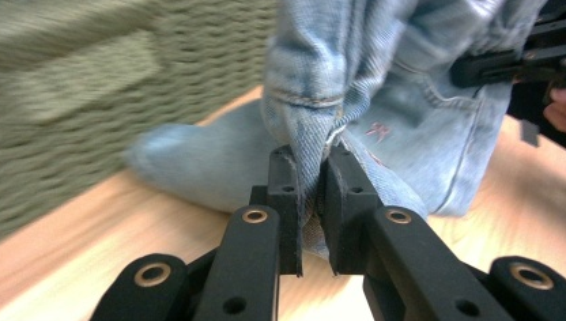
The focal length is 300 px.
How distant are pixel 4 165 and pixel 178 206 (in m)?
0.102

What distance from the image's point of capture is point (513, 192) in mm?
304

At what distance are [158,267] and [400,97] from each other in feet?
0.705

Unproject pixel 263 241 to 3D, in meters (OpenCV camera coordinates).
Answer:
(-0.004, 0.018, 0.065)

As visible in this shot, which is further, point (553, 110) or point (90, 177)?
point (553, 110)

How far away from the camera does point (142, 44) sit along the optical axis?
0.183 meters

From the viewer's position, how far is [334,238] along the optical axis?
3.43 inches

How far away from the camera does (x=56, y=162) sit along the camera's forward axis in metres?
0.184

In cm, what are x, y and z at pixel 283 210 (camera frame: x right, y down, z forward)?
(0.0, 1.4, 8.3)

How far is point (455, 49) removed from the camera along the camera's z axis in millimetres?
189

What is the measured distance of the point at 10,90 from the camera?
14.2cm

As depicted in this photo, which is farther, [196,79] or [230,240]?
[196,79]

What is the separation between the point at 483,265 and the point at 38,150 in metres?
0.334

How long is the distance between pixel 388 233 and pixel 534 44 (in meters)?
0.261

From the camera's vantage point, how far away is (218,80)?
0.859ft

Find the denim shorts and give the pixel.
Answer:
(374, 86)

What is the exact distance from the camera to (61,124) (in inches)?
6.79

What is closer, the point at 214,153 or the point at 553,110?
the point at 214,153
